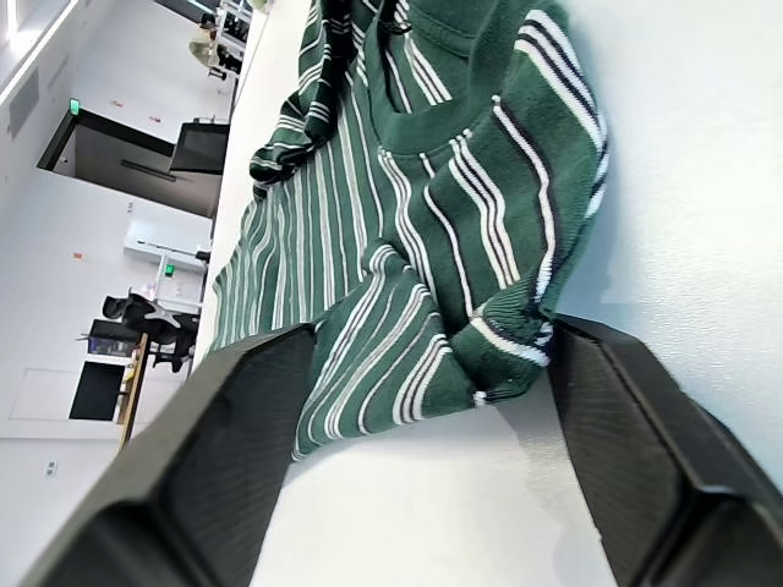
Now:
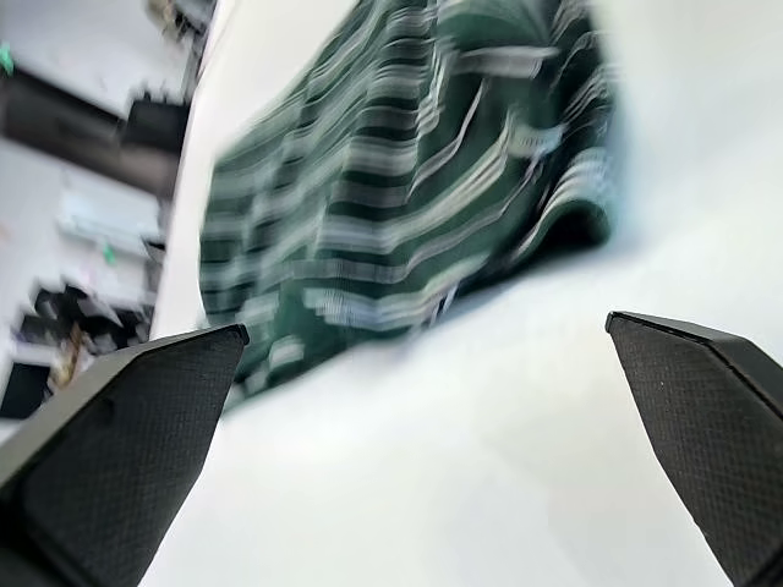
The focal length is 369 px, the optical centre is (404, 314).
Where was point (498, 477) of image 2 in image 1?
hidden
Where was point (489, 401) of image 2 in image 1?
hidden
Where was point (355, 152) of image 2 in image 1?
moved
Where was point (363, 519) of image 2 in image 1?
hidden
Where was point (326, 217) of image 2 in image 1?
moved
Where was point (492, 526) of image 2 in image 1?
hidden
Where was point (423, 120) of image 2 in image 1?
moved
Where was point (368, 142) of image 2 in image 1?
moved
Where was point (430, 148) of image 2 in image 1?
moved
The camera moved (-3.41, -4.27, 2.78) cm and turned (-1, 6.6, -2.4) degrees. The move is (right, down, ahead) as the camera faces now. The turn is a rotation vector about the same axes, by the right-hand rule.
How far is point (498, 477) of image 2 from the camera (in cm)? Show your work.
In image 1: hidden, so can't triangulate
Estimated depth ≈ 15.4 cm
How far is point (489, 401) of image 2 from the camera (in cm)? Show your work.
In image 1: hidden, so can't triangulate
Estimated depth ≈ 16.5 cm
